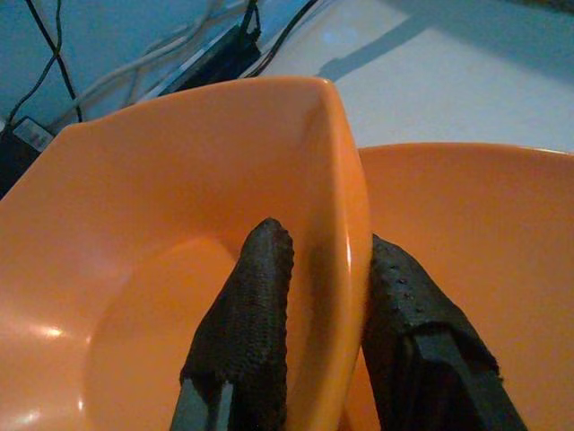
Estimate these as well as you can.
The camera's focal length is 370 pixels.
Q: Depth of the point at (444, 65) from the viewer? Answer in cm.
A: Approximately 21.3 cm.
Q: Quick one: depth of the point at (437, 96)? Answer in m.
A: That's 0.200 m.
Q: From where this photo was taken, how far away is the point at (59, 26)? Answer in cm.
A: Roughly 39.6 cm.
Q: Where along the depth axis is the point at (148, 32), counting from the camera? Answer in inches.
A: 16.4 in, roughly.
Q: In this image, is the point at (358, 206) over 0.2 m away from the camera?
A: no
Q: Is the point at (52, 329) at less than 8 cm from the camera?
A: no
